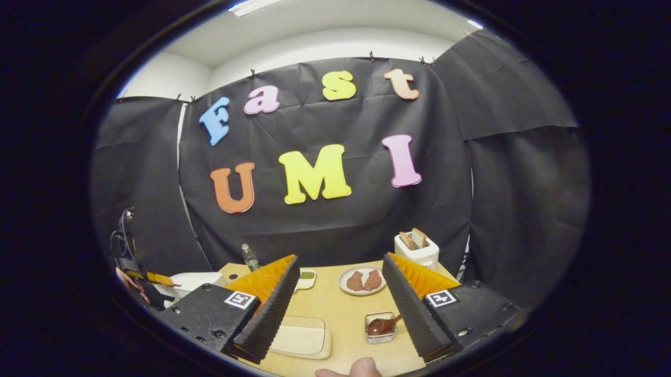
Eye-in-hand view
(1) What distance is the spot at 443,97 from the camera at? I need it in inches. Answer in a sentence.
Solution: The distance between the lens and the spot at 443,97 is 31.1 in.
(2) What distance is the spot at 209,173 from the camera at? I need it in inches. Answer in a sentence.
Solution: The distance between the lens and the spot at 209,173 is 32.7 in.
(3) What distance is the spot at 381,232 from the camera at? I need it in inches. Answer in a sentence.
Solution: The distance between the lens and the spot at 381,232 is 34.1 in.
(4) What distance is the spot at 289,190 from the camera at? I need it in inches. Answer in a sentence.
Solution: The distance between the lens and the spot at 289,190 is 34.7 in.
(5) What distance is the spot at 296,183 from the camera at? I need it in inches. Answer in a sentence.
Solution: The distance between the lens and the spot at 296,183 is 34.7 in.
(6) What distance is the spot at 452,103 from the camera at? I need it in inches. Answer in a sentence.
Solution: The distance between the lens and the spot at 452,103 is 30.7 in.
